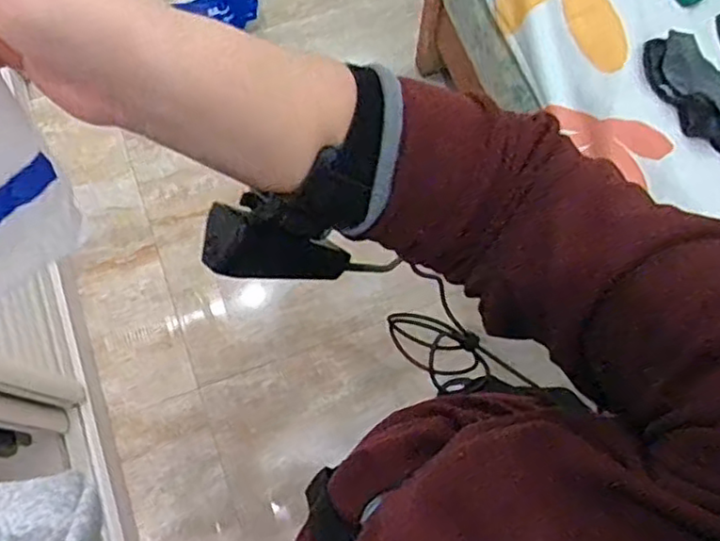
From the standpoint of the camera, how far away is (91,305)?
1.43 m

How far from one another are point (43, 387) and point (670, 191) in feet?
3.48

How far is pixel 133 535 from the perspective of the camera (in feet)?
4.29

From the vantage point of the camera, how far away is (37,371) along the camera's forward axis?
1121mm

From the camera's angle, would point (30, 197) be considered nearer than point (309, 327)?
Yes

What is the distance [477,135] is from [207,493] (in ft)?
3.94

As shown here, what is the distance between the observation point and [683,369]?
0.24m

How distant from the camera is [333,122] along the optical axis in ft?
0.88

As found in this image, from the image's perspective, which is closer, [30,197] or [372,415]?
[30,197]

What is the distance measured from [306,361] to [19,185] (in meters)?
1.19

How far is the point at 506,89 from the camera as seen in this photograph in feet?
3.54

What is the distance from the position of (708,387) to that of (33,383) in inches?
43.60

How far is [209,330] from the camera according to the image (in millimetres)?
1452

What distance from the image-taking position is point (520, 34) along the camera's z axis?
3.297ft

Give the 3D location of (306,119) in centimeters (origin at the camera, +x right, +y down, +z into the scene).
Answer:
(-2.2, -6.0, 26.3)

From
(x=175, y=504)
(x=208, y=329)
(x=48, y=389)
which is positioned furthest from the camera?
(x=208, y=329)

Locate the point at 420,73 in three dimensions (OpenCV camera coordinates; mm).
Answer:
(147, -483, 1616)

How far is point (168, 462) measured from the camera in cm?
134.3

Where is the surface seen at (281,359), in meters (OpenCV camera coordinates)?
(-0.170, 0.193, 1.426)

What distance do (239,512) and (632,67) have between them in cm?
105.4

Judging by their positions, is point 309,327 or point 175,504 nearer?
point 175,504

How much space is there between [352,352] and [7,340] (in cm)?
68.3

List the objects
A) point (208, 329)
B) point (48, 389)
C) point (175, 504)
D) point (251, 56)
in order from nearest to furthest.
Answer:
point (251, 56), point (48, 389), point (175, 504), point (208, 329)
